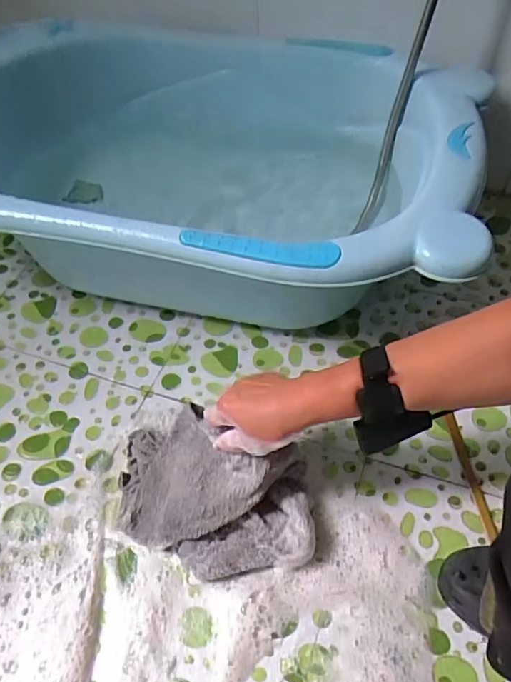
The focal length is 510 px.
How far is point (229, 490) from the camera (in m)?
0.519
